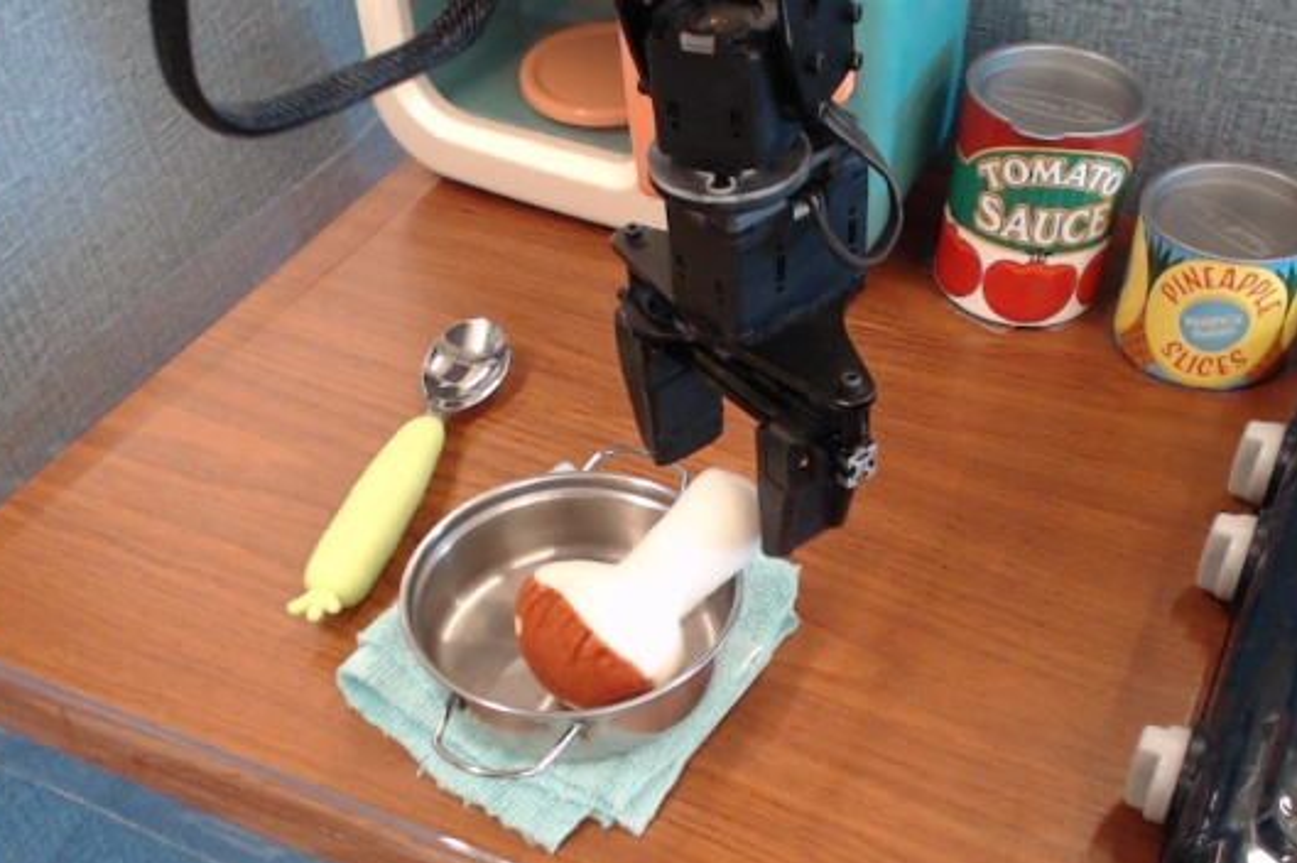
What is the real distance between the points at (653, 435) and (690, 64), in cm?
13.0
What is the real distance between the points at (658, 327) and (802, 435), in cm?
6.6
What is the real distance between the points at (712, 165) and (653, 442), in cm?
11.1
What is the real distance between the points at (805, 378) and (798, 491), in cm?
3.3
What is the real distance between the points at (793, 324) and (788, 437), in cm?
3.1
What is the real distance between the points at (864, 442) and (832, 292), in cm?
4.3
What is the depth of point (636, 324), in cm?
41.7
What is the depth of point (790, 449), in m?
0.380
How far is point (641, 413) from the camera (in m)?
0.442
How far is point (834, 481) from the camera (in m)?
0.414
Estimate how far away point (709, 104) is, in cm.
34.2
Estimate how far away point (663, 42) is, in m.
0.336
